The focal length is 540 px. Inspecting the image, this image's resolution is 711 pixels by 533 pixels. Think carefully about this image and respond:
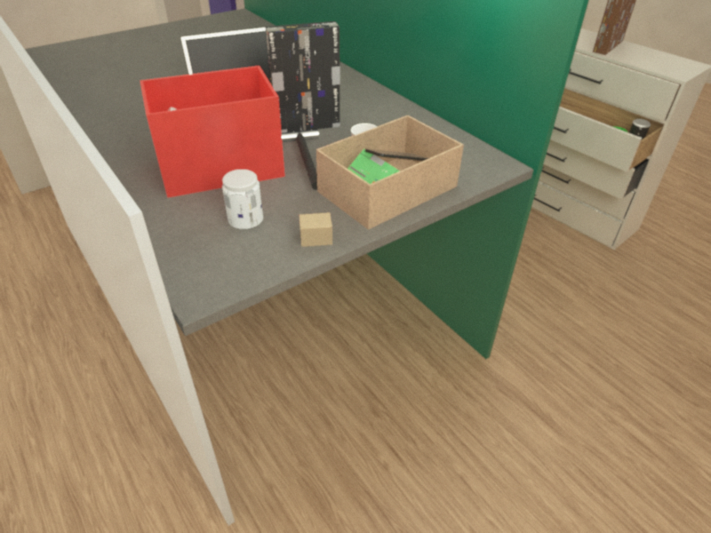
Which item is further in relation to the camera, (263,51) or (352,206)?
(263,51)

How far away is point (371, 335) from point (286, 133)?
2.882 ft

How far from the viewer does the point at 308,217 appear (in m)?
1.216

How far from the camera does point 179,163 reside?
130.8 centimetres

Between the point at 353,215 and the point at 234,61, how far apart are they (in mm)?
789

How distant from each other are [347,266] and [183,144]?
1.208 metres

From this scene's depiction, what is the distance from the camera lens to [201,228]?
1.262m

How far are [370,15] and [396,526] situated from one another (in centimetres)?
159.5

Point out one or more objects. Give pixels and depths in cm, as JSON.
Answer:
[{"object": "phone", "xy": [395, 155], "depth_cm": 131.1}, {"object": "hammer", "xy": [304, 151], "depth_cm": 148.5}, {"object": "box", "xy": [306, 74], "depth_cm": 151.3}, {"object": "jar", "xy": [243, 199], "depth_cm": 120.1}]

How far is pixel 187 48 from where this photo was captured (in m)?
1.677

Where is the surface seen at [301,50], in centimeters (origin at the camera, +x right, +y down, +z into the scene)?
(-14.5, -58.3, 146.7)

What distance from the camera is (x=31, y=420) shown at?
179.3 cm

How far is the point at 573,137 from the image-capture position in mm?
2203

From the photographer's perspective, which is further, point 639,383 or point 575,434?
point 639,383

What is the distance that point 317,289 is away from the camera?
228.1 centimetres

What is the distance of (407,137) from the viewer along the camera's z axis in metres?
1.479

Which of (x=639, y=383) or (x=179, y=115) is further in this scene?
(x=639, y=383)

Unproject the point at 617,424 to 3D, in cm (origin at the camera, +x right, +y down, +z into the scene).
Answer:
(87.3, 52.6, 181.6)
